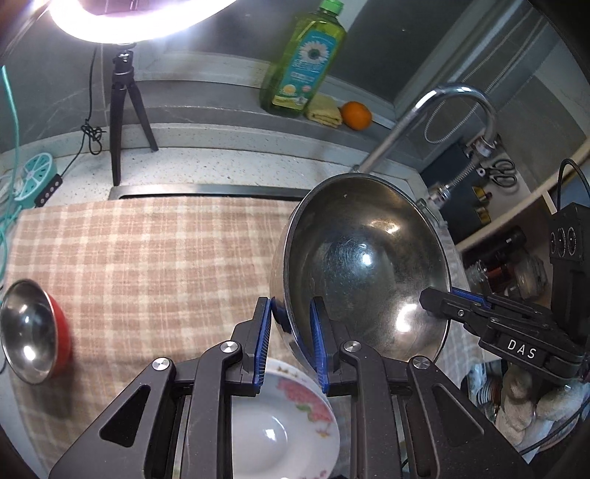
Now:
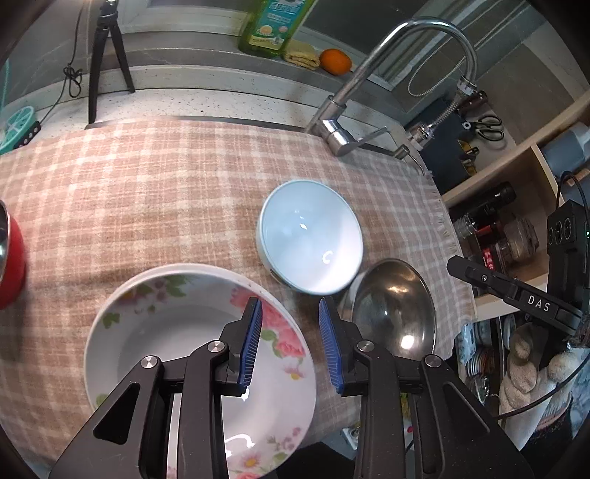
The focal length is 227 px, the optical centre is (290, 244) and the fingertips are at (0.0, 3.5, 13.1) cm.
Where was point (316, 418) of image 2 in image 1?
[337, 461]
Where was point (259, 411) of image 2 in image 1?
[294, 459]
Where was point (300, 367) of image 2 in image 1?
[328, 429]
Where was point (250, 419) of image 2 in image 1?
[287, 465]
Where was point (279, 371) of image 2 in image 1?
[311, 432]
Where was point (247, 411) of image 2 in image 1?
[285, 459]
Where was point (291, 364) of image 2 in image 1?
[321, 427]
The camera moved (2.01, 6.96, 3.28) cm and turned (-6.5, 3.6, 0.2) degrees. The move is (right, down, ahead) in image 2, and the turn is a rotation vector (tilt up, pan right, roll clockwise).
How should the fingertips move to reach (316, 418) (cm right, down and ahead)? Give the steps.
Same point in image 1: (337, 461)
Lens distortion: too large to triangulate
Estimated depth ≈ 19.6 cm
Right of the camera ≈ 2.8 cm
Down from the camera ≈ 19.2 cm
Offset = (right, down, depth) − fingertips = (2.8, 19.2, 19.6) − (0.0, 3.5, 13.1) = (2.8, 15.7, 6.5) cm
Would closing now pinch that exact spot? no
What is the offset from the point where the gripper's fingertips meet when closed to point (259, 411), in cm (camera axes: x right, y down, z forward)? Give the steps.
Same point in image 1: (294, 459)
Lens distortion: too large to triangulate
Estimated depth ≈ 15.8 cm
Right of the camera ≈ -2.8 cm
Down from the camera ≈ 14.6 cm
Offset = (right, down, depth) − fingertips = (-2.8, 14.6, 15.8) − (0.0, 3.5, 13.1) = (-2.8, 11.1, 2.7) cm
Would closing now pinch that exact spot? no
